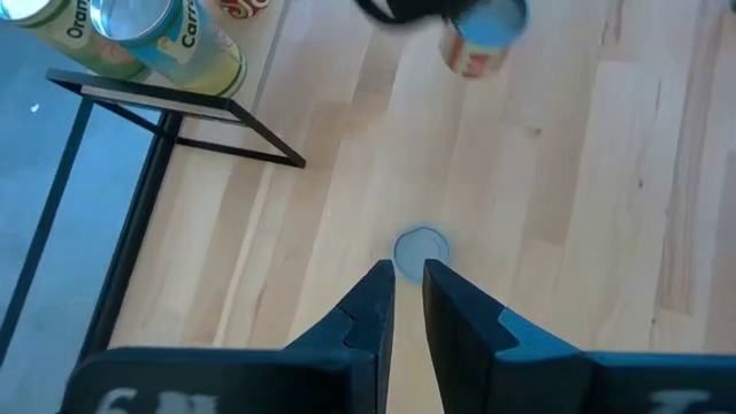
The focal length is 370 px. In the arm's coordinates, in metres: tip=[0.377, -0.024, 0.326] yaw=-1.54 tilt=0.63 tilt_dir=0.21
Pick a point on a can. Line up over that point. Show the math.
Can: pixel (54, 18)
Going straight down, the gripper lands at: (420, 305)
Offset right in the image ≈ -0.269 m
Offset up in the image ≈ 0.208 m
Image right, in the arm's axes = (cos(yaw), sin(yaw)) = (cos(-1.54), sin(-1.54)) = (0.031, -1.000)
Image up, in the arm's axes = (-sin(yaw), cos(yaw)) = (1.000, 0.031)
Move = offset right · image right + offset up · image up = -0.269 · (0.031, -1.000) + 0.208 · (1.000, 0.031) = (0.200, 0.275) m
New position = tip + move = (0.377, -0.024) + (0.200, 0.275) = (0.577, 0.251) m
Length of the move = √(0.200² + 0.275²) = 0.340 m
Already lined up (within 0.02 m)? 0.340 ≥ 0.02, so no
